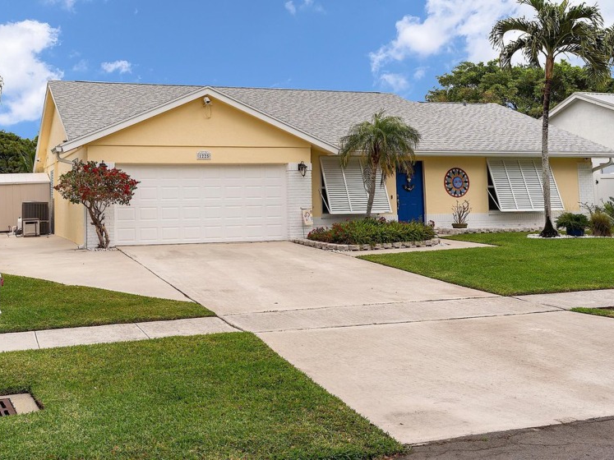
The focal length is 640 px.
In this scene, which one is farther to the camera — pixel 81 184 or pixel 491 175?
pixel 491 175

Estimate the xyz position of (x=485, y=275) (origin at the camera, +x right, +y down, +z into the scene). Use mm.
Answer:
(3178, 813, 11502)

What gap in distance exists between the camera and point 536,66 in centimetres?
1725

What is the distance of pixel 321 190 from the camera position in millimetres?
19728

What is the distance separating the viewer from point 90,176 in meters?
14.9

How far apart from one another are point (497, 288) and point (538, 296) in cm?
65

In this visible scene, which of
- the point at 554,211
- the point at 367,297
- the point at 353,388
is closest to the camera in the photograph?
the point at 353,388

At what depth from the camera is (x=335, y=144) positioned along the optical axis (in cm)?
1931

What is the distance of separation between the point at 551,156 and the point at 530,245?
283 inches

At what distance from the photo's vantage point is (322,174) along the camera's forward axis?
1963 centimetres

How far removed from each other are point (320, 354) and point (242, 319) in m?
1.99

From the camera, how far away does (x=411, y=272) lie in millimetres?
12250

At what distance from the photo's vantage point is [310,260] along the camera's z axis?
13.9 meters

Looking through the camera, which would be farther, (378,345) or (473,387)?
(378,345)

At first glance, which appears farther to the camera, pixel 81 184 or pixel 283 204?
pixel 283 204

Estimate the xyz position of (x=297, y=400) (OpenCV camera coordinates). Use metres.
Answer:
(-0.07, 1.28, 4.81)

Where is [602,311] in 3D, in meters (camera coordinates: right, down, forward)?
(3.87, 1.07, 8.46)

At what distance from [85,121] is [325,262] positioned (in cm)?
874

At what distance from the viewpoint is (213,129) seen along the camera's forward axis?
17.5 m

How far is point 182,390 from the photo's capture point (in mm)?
5052

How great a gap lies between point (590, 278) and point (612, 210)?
8109mm

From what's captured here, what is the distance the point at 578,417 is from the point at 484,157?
17.8 meters

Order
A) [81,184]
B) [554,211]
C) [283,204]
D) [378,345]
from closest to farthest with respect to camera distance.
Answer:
[378,345] → [81,184] → [283,204] → [554,211]
